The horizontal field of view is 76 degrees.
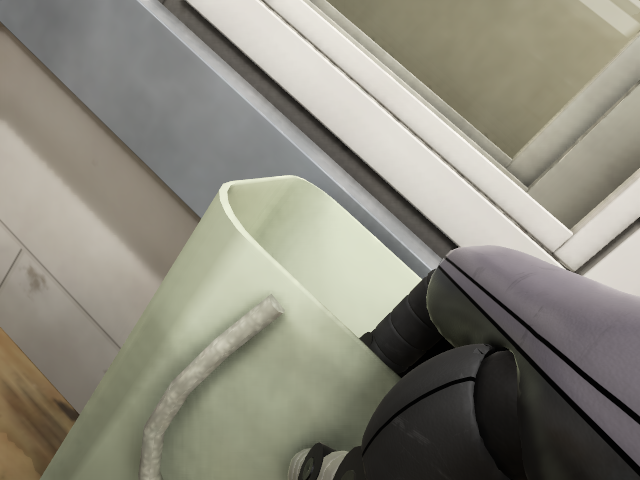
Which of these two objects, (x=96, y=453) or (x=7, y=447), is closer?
(x=96, y=453)

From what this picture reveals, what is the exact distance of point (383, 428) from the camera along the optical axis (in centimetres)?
8.2

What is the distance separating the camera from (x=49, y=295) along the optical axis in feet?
1.61

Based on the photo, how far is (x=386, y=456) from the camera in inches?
3.14

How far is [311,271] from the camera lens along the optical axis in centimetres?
26.9

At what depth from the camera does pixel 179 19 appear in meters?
0.39

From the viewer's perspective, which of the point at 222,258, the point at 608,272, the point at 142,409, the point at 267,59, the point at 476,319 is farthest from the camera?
the point at 267,59

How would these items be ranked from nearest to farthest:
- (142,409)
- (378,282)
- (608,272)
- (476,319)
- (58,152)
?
1. (476,319)
2. (142,409)
3. (378,282)
4. (608,272)
5. (58,152)

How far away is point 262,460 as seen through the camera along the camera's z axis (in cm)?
15.8

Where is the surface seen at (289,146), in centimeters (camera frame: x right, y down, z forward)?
(-2.3, -7.0, 30.3)

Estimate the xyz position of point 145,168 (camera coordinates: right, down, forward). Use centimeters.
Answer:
(-18.3, -7.5, 42.5)

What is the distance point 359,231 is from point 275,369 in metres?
0.13

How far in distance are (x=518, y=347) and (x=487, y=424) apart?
0.55 inches

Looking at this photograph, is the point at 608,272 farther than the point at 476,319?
Yes

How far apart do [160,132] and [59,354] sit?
0.34 meters

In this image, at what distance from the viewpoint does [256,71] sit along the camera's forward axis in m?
0.38

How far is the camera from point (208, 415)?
0.529 feet

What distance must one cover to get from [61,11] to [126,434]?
35.0cm

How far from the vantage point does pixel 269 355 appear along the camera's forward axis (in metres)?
0.15

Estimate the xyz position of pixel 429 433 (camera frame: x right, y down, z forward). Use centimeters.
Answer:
(2.0, 3.5, 7.3)

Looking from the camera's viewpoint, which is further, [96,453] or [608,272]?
[608,272]

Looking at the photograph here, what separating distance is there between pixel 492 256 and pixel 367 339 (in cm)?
5.8

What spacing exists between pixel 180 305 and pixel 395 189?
23.0 cm
